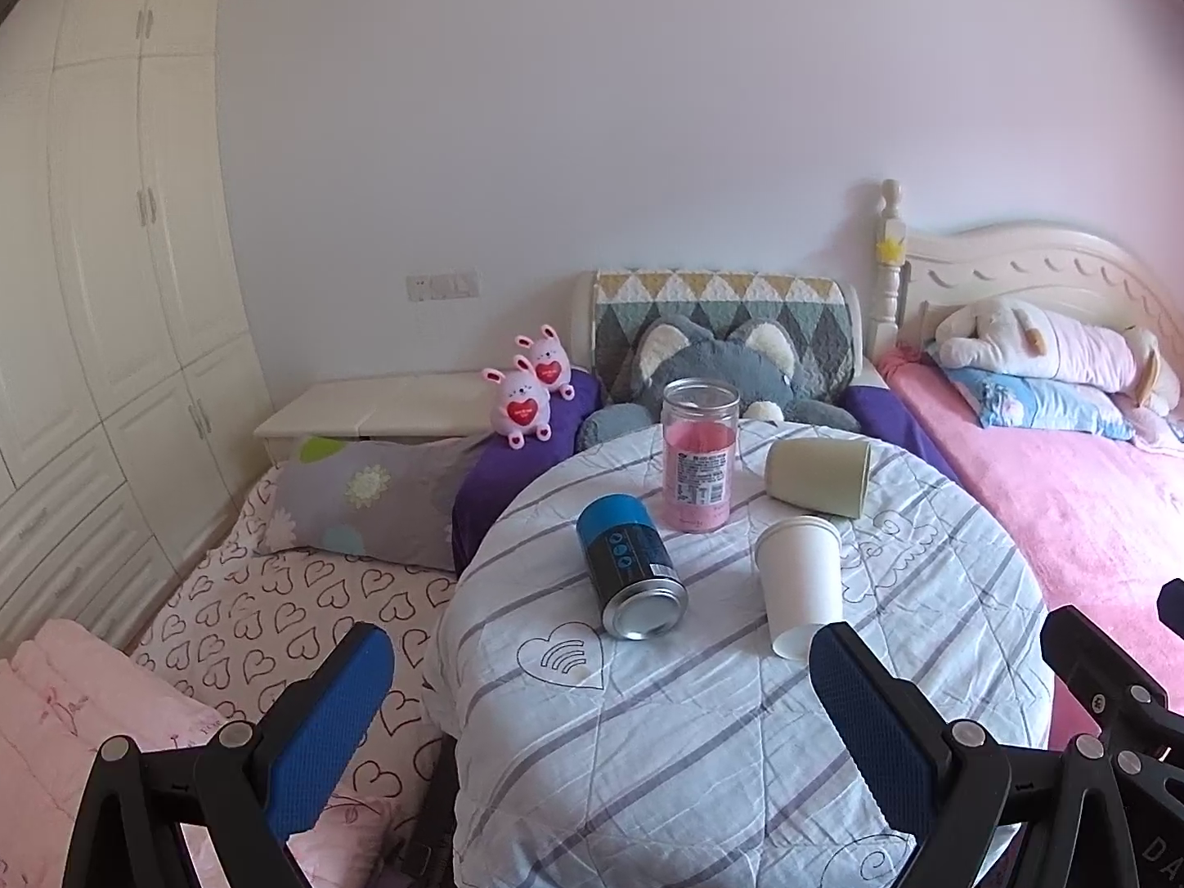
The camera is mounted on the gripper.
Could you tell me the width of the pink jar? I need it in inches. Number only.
2.6

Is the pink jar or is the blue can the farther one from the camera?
pink jar

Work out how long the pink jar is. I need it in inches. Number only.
5.7

